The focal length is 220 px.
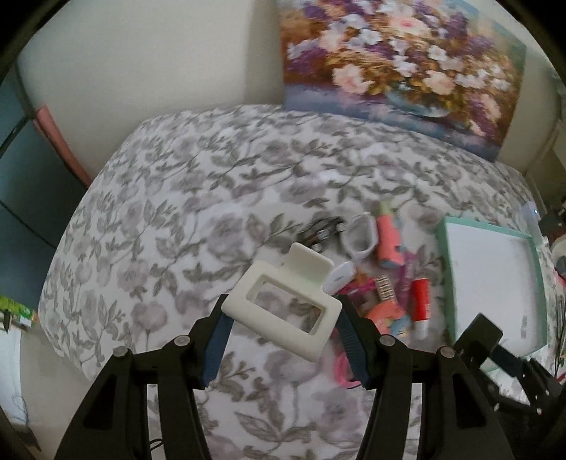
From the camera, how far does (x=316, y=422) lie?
180 millimetres

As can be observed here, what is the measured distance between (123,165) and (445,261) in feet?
2.31

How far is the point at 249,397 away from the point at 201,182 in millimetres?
339

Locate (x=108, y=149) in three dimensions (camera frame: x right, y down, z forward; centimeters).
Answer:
(-80.2, -43.4, 69.3)

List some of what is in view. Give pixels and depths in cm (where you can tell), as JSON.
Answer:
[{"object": "tray", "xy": [495, 283]}, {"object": "floral bedspread", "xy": [177, 212], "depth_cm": 32.7}, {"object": "flower painting", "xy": [400, 60]}, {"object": "dark cabinet", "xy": [21, 195]}, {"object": "red tube", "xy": [420, 301], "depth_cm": 21.4}]

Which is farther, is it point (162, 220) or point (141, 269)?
point (162, 220)

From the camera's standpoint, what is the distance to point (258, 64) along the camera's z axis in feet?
1.33

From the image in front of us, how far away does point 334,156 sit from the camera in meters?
0.36

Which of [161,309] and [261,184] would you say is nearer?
[161,309]

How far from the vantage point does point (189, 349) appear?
68mm

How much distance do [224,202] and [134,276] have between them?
0.19 meters

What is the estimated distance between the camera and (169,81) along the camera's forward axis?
0.45m

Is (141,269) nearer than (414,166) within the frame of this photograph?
Yes

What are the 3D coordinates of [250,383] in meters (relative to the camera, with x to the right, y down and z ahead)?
(-0.036, 0.159, 0.208)

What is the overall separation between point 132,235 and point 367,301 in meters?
0.38

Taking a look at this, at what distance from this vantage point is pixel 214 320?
0.09 meters

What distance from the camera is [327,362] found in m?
0.21

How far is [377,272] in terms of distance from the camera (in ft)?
0.84
